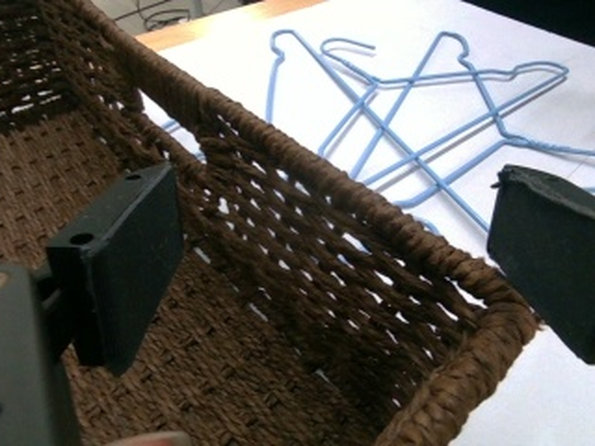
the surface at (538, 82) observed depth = 42 cm
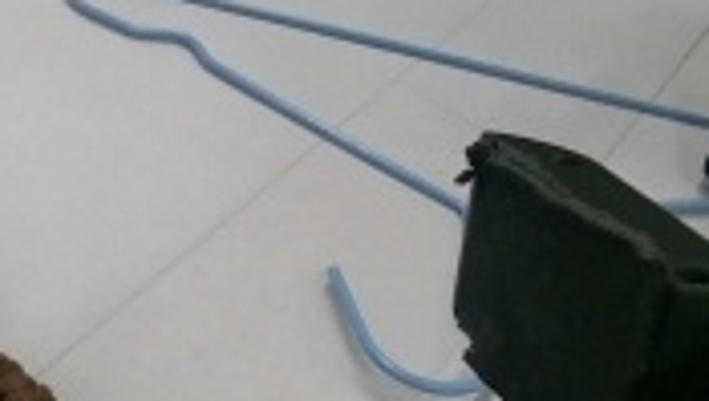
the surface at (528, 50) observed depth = 46 cm
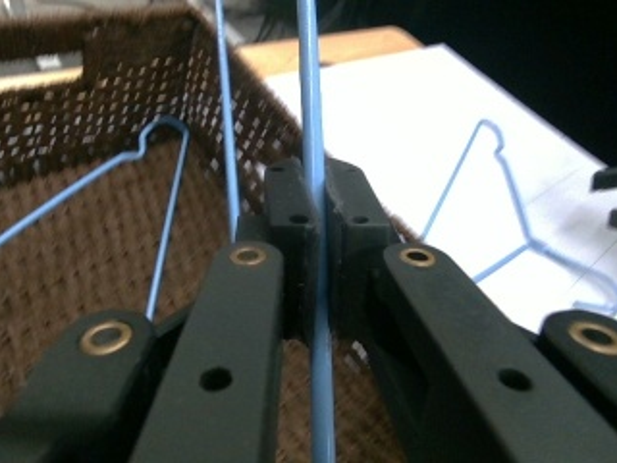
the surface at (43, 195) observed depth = 31 cm
